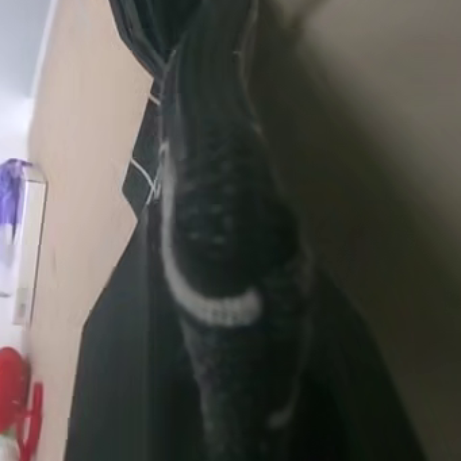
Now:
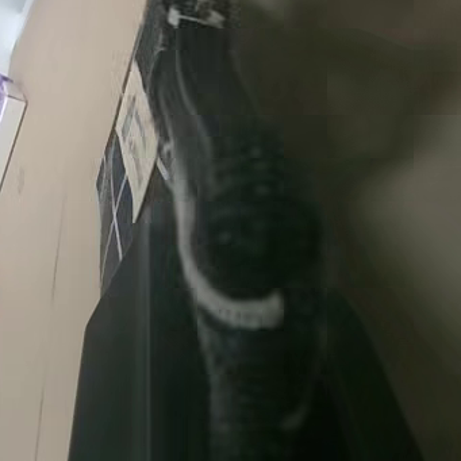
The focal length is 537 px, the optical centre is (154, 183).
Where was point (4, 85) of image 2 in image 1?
[24, 170]
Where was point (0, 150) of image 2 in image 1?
[30, 233]
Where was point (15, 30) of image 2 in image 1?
[27, 115]
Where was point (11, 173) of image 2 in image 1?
[44, 254]
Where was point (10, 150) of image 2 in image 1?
[39, 232]
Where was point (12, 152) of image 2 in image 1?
[42, 232]
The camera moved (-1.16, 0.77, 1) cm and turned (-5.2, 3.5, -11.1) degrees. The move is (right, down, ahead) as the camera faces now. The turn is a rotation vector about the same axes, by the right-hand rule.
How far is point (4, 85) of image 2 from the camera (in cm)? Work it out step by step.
In image 1: (24, 170)
Lens distortion: small
With the camera's turn undone = (24, 170) rotated by (5.2, -3.5, 11.1) degrees = (-3, 92)
Disparity in x = -3 − 4 = -7 px, too small to triangulate
Depth ≈ 68.3 cm
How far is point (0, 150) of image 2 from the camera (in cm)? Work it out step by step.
In image 1: (30, 233)
Lens distortion: small
With the camera's turn undone = (30, 233) rotated by (5.2, -3.5, 11.1) degrees = (-7, 157)
Disparity in x = -7 − 0 = -7 px, too small to triangulate
Depth ≈ 63.5 cm
